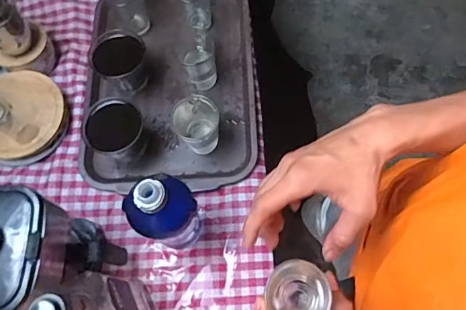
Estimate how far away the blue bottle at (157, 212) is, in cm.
58.5
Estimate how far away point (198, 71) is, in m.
0.743
